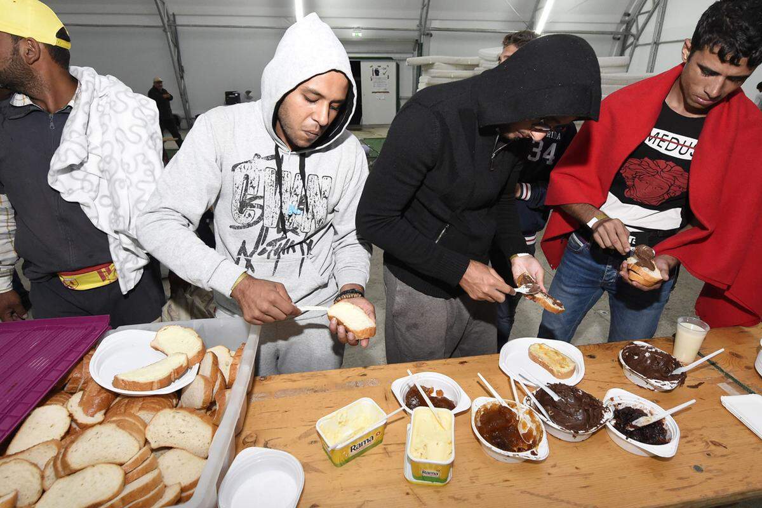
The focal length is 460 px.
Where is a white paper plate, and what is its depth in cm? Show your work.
Pixel: (130, 359)
Opposite edges: (93, 354), (195, 374)
Size in pixels = sqrt((195 - 93)**2 + (374 - 354)**2) = 104 px
True size ~ 21.2 cm
Depth = focal length * true size / size in pixels = 460 * 21.2 / 104 = 93.8 cm
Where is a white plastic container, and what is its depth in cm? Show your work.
Pixel: (566, 432)
Opposite edges: (524, 404), (602, 427)
Size in pixels = sqrt((602 - 524)**2 + (427 - 404)**2) = 81 px
True size ~ 14.8 cm
Depth = focal length * true size / size in pixels = 460 * 14.8 / 81 = 84.0 cm
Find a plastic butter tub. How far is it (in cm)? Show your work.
Pixel: (428, 444)
Opposite edges: (430, 409), (430, 483)
Size in pixels = 483 - 409 = 74 px
True size ~ 12.1 cm
Depth = focal length * true size / size in pixels = 460 * 12.1 / 74 = 75.2 cm
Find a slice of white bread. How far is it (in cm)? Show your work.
Pixel: (100, 447)
Opposite edges: (61, 458), (134, 438)
Size in pixels = sqrt((134 - 61)**2 + (458 - 438)**2) = 76 px
True size ~ 12.8 cm
Depth = focal length * true size / size in pixels = 460 * 12.8 / 76 = 77.5 cm
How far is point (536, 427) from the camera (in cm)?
83.2
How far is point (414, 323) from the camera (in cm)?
114.7
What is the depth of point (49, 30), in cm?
105.3
